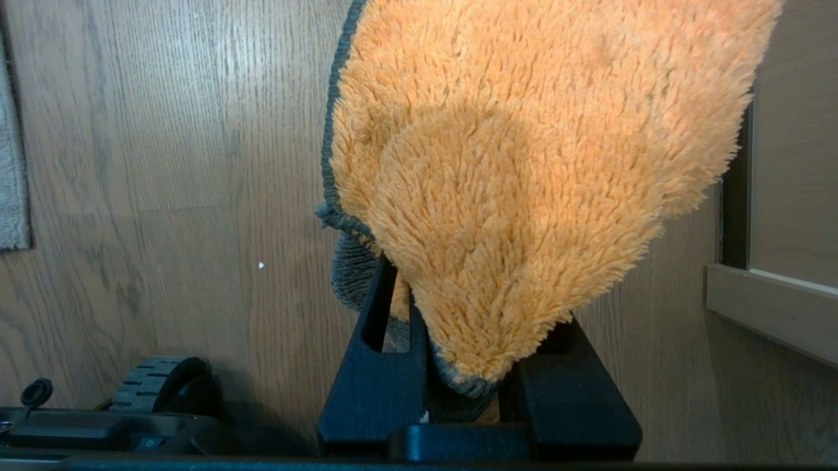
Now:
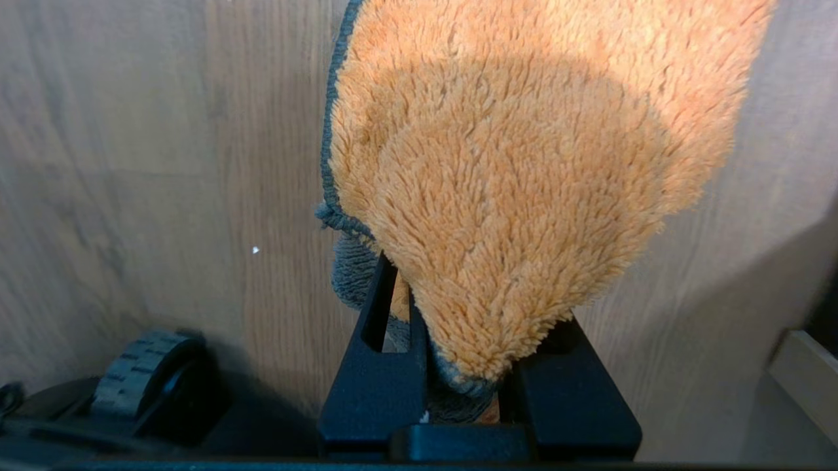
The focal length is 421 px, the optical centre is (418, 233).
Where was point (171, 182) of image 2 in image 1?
[191, 214]
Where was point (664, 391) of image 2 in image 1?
[637, 349]
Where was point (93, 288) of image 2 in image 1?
[107, 329]
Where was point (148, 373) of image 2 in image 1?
[163, 376]
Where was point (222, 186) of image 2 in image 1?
[234, 212]
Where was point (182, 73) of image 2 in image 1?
[207, 126]
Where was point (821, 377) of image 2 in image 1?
[744, 287]
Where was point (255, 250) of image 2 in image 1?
[261, 265]
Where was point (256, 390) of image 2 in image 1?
[260, 419]
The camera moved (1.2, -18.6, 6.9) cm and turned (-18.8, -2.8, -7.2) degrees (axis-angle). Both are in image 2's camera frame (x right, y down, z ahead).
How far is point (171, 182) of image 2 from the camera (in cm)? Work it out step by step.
Match in image 1: (191, 214)
Lens distortion: small
Corrected for the turn = (191, 214) rotated by (18.8, 2.8, 7.2) degrees = (213, 41)
Parallax in y = 41 - 182 = -141 px
Pixels from centre = 41 - 233 = -192 px
Depth = (focal length * move down - pixels from centre * move ahead) / parallax = (421 * (-18.6) - (-192) * 6.9) / (-141) = (-7830.6 - (-1324.8)) / (-141) = -6505.8 / (-141) = 46.1 cm
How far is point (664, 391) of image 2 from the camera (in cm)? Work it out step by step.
Match in image 1: (637, 349)
Lens distortion: small
Corrected for the turn = (637, 349) rotated by (18.8, 2.8, 7.2) degrees = (646, 237)
Parallax in y = 237 - 391 = -154 px
Pixels from centre = 237 - 233 = 4 px
Depth = (focal length * move down - pixels from centre * move ahead) / parallax = (421 * (-18.6) - 4 * 6.9) / (-154) = (-7830.6 - 27.6) / (-154) = -7858.2 / (-154) = 51.0 cm
